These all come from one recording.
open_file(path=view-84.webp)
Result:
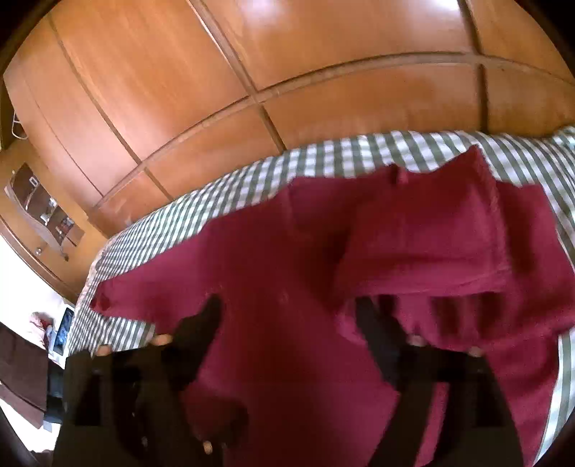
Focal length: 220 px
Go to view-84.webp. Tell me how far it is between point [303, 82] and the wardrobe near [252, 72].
~86 mm
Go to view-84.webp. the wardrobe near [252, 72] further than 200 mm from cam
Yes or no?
yes
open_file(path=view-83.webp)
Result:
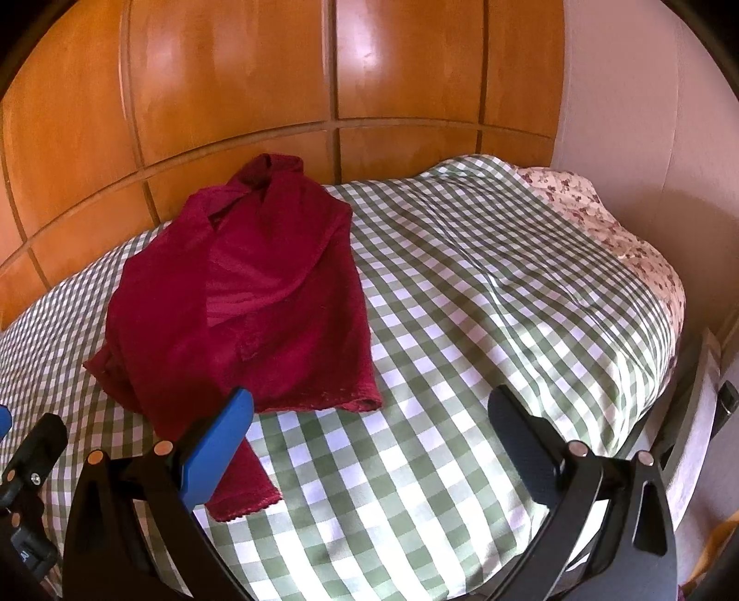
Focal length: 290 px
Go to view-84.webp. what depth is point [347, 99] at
~286 mm
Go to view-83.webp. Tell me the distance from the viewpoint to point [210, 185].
~449 mm
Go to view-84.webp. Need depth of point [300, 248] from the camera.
~223 mm
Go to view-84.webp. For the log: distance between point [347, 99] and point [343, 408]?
~381 mm
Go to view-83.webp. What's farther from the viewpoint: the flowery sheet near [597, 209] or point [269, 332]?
the flowery sheet near [597, 209]
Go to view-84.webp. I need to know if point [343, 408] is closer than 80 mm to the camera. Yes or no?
no
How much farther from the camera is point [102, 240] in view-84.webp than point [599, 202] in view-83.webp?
399 mm
